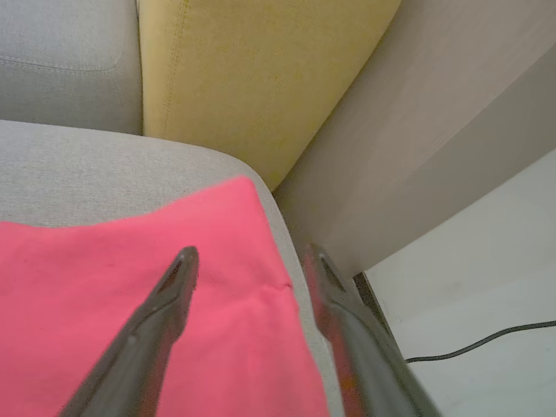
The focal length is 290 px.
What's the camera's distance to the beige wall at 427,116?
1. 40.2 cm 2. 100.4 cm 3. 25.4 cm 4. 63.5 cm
1.
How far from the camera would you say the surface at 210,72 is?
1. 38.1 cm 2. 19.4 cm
1.
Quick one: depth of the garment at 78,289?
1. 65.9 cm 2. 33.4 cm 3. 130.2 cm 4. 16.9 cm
4.
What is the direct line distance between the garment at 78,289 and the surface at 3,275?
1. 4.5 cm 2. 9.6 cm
1.
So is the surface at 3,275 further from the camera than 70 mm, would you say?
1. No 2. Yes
2.
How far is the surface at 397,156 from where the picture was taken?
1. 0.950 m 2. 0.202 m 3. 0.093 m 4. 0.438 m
4.
